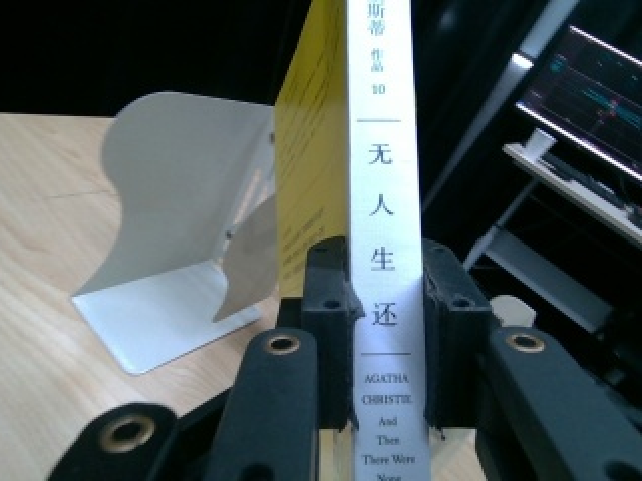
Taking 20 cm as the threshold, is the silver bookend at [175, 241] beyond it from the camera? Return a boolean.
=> True
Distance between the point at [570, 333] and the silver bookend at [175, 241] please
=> 208.8 cm
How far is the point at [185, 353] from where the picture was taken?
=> 34.3 cm
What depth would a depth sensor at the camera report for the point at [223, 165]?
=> 36.8 cm
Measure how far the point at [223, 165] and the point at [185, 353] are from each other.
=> 15.5 cm
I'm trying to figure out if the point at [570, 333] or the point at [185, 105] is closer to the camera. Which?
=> The point at [185, 105]
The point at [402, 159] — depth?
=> 9.0 cm
